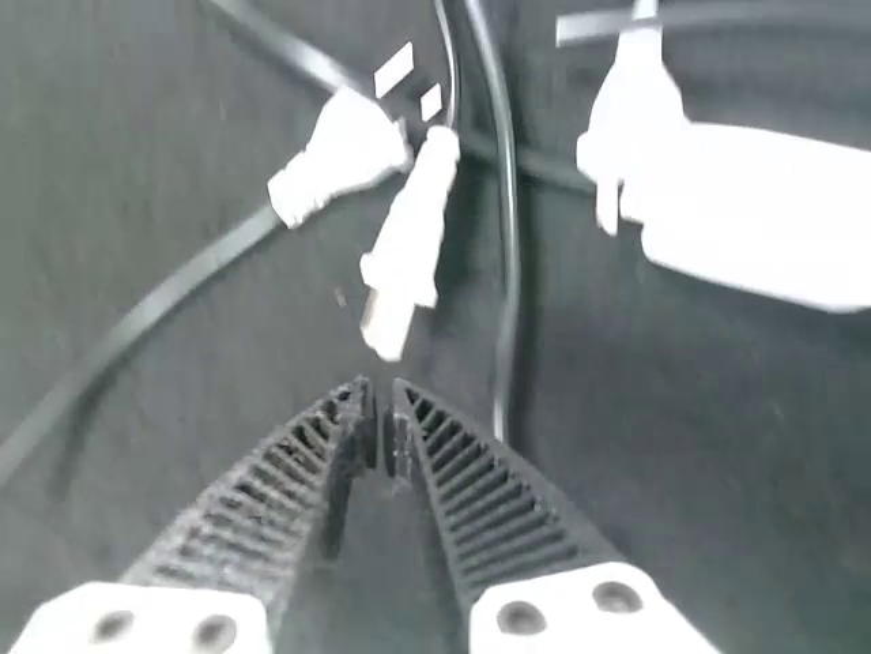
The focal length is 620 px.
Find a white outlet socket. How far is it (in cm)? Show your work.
Pixel: (762, 205)
Edges: (737, 289), (771, 132)
Span in the image = sqrt((771 - 737)^2 + (289 - 132)^2) = 161 px
Physical span ≈ 3.5 cm
Depth = focal length * physical span / span in the image = 620 * 3.5 / 161 = 13.5 cm
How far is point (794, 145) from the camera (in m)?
0.132
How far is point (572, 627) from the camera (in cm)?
7.3
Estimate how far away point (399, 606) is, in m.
0.167
